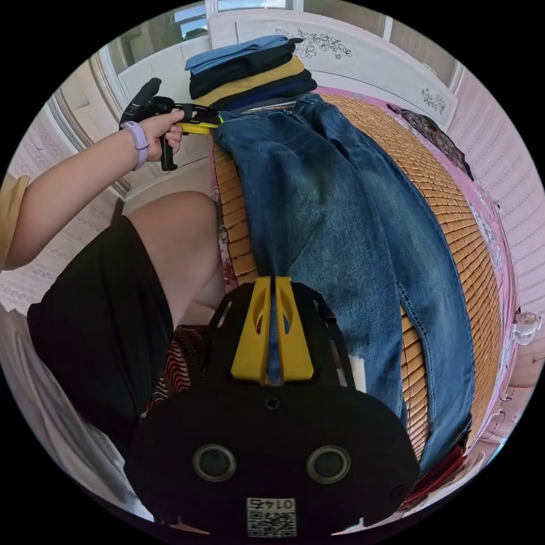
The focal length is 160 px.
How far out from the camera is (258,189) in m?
0.191

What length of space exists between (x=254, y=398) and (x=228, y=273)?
171 mm

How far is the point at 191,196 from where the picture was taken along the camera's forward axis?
8.33 inches

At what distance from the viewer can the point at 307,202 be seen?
0.542 feet

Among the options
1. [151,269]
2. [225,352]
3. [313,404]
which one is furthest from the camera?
[151,269]

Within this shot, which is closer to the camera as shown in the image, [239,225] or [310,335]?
[310,335]

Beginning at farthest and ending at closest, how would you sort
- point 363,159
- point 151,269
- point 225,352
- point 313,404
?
point 363,159 > point 151,269 > point 225,352 > point 313,404

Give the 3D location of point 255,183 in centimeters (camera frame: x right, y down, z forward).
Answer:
(-2.4, -12.8, 19.3)

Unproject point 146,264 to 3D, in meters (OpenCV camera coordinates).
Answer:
(-0.135, -0.014, 0.138)

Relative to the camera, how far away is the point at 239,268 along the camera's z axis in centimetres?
19.3

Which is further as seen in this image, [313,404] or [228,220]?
[228,220]

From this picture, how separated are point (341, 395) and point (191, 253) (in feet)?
0.638

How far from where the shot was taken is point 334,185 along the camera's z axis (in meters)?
0.166

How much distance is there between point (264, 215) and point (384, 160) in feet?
0.784

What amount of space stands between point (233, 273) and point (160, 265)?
3.46 inches

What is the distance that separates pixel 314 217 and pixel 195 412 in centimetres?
17.9

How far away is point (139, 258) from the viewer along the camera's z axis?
13.4 cm

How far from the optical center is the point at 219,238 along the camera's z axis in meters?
0.214

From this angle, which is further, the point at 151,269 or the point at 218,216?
the point at 218,216

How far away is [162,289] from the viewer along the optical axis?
0.150m

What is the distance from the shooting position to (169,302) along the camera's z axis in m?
0.157

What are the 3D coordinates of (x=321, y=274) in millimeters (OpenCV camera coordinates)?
(48, -3, 152)
